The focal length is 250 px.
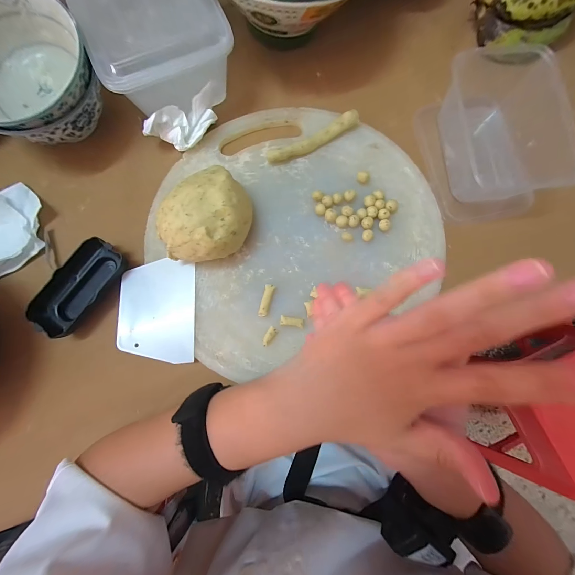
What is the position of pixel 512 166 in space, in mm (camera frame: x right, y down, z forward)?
(280, -150, 310)

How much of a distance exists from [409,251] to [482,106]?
0.235 m

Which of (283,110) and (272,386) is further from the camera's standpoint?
(283,110)

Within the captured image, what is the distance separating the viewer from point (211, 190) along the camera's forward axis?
243 millimetres

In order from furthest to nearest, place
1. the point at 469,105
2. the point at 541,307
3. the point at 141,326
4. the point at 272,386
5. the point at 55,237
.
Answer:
the point at 469,105, the point at 55,237, the point at 141,326, the point at 272,386, the point at 541,307

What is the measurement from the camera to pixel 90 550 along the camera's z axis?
0.147m

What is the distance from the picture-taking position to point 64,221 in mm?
310

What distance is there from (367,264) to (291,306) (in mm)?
103

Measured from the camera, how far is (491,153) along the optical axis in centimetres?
32.1

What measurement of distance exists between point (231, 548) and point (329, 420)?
18.5 centimetres

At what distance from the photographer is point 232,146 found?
1.069ft

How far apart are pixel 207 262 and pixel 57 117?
0.213m

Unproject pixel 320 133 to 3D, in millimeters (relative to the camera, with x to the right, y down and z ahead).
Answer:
(41, -192, 310)

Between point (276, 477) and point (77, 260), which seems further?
point (276, 477)

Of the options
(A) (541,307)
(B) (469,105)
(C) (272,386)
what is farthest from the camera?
(B) (469,105)

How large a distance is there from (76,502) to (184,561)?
11.4cm

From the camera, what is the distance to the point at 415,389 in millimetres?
137

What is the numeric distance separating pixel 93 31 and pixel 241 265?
285 millimetres

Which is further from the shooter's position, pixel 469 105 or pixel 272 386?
pixel 469 105

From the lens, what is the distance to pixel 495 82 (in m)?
0.319

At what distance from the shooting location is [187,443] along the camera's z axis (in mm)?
170

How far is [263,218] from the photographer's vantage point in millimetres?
302

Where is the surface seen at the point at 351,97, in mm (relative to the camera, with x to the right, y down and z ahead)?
(87, -259, 339)
